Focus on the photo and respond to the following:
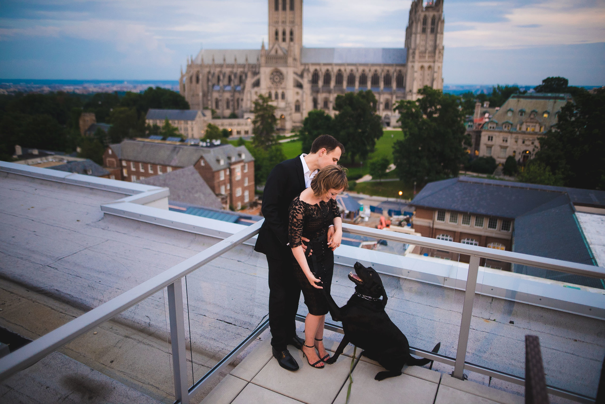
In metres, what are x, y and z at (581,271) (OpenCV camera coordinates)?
(1.71, 0.42, 2.32)

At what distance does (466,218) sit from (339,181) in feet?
64.4

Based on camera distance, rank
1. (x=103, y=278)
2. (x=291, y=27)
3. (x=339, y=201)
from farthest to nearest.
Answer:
(x=291, y=27) > (x=339, y=201) > (x=103, y=278)

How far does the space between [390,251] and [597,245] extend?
11802 millimetres

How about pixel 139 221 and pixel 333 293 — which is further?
pixel 139 221

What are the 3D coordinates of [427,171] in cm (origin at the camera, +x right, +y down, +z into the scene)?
(1101, -273, 3347)

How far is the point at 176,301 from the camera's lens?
2273 mm

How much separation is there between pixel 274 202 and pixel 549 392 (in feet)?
7.44

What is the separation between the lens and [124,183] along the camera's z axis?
24.0ft

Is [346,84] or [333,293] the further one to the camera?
[346,84]

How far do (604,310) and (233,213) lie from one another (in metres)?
16.1

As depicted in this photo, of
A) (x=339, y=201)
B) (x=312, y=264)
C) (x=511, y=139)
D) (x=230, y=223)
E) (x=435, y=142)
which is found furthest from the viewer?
(x=511, y=139)

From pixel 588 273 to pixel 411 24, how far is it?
78.9 m

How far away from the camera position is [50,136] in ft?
167

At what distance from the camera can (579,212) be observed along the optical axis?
15062 millimetres

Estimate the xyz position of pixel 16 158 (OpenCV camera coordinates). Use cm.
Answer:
(-2693, -412, 3572)

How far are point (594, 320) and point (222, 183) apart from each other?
2959cm

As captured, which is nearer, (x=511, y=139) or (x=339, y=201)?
(x=339, y=201)

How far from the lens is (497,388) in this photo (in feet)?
9.22

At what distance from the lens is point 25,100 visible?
5156 centimetres

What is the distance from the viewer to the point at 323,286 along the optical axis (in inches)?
114

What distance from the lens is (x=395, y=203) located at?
32.1m

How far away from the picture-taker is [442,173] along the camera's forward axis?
34.3 m
